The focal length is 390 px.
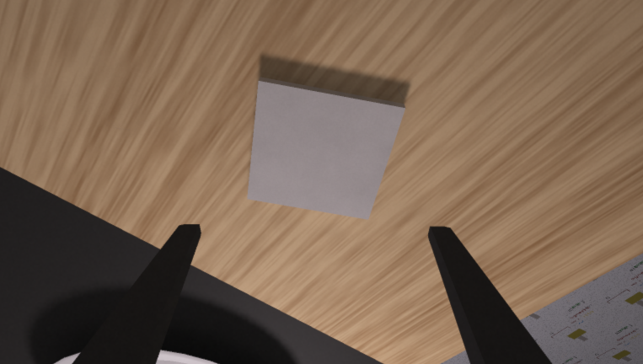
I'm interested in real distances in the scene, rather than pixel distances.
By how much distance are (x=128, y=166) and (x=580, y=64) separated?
247 mm

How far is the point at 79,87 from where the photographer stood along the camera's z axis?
0.205 m

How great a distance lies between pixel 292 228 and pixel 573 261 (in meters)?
0.186

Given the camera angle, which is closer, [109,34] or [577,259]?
[109,34]

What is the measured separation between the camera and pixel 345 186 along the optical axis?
0.228m

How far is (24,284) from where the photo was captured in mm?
302

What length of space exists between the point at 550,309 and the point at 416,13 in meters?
1.481

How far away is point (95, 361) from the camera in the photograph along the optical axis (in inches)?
3.40

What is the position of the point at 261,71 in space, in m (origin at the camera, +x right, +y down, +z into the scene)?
(-0.030, -0.056, 0.197)

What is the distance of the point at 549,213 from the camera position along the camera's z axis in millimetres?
241

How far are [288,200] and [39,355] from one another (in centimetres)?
31.2

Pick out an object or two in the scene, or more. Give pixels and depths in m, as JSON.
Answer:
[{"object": "tile", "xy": [320, 147], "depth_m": 0.214}]

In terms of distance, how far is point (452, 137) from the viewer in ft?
0.702

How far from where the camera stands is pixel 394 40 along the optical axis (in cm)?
18.6

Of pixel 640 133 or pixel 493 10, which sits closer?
pixel 493 10

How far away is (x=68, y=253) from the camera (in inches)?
11.01

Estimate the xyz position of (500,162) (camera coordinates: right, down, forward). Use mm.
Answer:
(100, -11, 222)

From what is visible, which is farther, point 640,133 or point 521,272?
point 521,272
